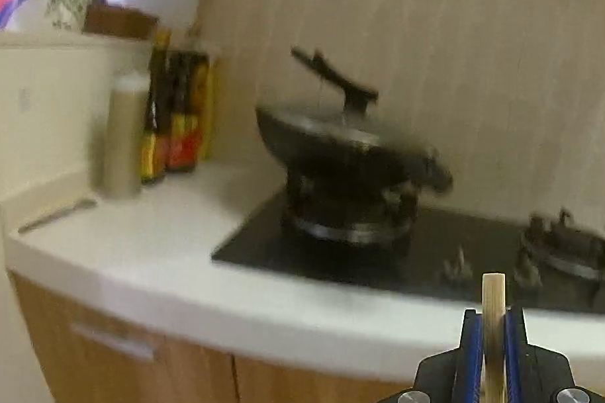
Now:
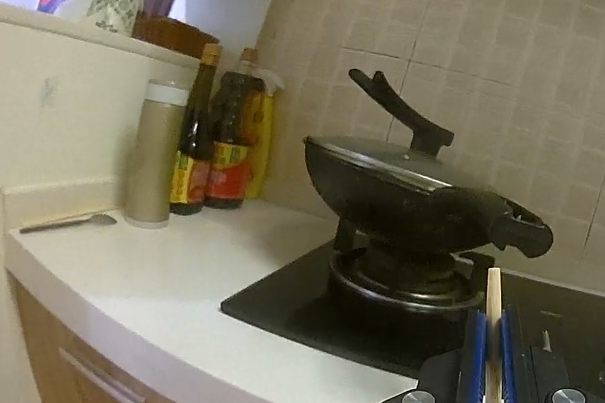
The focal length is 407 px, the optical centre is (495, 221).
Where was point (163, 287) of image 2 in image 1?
[159, 250]
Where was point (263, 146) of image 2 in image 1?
[208, 111]
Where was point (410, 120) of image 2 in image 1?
[341, 83]
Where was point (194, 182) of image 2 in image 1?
[157, 155]
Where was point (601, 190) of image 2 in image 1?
[510, 126]
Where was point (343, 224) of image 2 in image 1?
[291, 175]
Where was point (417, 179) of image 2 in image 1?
[354, 140]
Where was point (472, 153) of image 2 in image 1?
[395, 98]
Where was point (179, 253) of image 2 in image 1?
[160, 220]
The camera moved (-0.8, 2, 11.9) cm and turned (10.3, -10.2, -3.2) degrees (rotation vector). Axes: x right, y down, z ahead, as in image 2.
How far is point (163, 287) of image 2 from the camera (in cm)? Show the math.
In image 1: (159, 250)
Lens distortion: too large to triangulate
Estimated depth: about 29.8 cm
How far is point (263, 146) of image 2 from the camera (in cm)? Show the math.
In image 1: (208, 111)
Lens distortion: too large to triangulate
Estimated depth: about 73.2 cm
